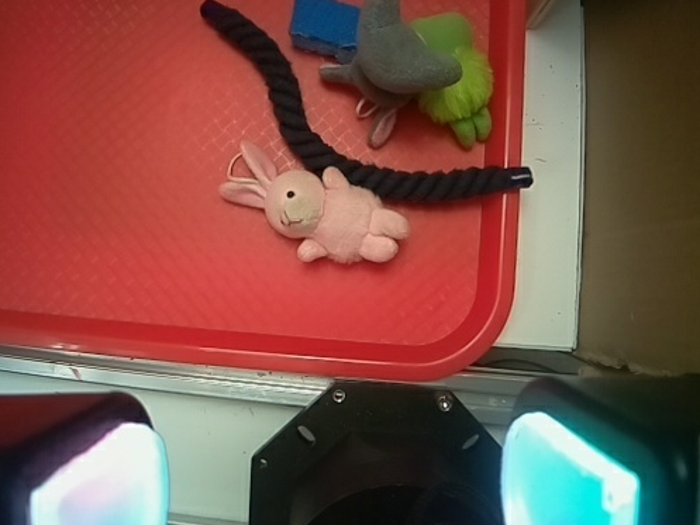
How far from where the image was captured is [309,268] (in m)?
0.286

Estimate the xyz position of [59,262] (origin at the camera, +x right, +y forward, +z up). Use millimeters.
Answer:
(-184, 279, 0)

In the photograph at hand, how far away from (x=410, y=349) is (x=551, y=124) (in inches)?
6.69

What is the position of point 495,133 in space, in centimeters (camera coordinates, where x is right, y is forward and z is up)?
(8.8, 28.5, 7.9)

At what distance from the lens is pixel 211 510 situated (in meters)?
0.278

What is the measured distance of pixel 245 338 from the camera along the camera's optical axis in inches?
10.96

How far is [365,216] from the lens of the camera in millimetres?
259

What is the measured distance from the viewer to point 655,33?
0.750 feet

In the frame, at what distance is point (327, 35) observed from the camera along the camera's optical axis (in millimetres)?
274

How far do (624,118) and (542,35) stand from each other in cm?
8.6

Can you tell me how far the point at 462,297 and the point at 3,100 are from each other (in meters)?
0.327

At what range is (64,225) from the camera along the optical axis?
11.02 inches

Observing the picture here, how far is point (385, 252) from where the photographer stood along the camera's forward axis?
0.848ft

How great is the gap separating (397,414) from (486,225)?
0.124 meters

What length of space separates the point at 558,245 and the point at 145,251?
259 mm

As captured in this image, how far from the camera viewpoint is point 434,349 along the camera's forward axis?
0.284 metres

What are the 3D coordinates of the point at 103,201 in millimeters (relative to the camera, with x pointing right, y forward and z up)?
(-156, 282, 38)

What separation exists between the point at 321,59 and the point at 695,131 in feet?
0.673
